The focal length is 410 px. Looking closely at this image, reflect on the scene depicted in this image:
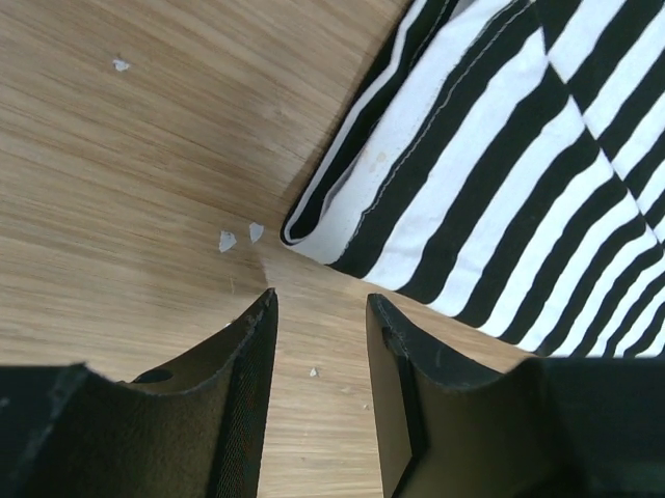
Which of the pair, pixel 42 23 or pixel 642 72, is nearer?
pixel 42 23

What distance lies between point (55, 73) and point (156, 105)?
0.078 ft

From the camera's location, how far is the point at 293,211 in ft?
0.472

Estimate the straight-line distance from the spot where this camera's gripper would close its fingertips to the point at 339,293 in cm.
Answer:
2.0

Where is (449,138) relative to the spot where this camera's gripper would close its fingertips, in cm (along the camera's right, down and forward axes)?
(4.7, -6.0, 0.3)

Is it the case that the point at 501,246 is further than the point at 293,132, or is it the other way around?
the point at 501,246

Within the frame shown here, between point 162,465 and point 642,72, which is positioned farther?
point 642,72

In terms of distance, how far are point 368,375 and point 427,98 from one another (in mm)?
130

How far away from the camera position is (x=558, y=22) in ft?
0.495

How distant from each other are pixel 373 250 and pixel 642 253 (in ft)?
0.614

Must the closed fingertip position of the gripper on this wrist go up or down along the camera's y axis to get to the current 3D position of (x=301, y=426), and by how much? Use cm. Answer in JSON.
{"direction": "down", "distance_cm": 6.7}

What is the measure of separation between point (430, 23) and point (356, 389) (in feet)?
0.525

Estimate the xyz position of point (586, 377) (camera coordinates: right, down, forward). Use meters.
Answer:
(0.021, 0.011, 0.034)

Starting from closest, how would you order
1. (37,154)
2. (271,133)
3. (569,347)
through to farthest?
(37,154) < (271,133) < (569,347)

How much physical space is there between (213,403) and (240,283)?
9.0 centimetres

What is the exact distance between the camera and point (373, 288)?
0.577ft

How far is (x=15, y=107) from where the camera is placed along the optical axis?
0.330 feet

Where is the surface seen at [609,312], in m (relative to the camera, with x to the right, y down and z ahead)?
(0.174, 0.039, 0.255)

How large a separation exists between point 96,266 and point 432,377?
0.352 ft

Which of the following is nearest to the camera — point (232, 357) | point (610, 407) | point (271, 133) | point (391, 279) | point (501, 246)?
point (610, 407)

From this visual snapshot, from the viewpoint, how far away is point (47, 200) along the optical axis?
0.112m

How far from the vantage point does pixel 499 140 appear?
6.43 inches

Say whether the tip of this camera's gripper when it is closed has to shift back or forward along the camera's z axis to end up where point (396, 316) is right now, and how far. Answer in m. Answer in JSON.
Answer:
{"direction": "back", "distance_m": 0.033}

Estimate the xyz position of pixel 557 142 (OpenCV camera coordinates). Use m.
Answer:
(0.096, -0.047, 0.174)

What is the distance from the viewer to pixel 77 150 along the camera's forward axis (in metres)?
0.110

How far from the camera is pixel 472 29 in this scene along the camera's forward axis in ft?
0.427

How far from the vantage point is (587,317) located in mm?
244
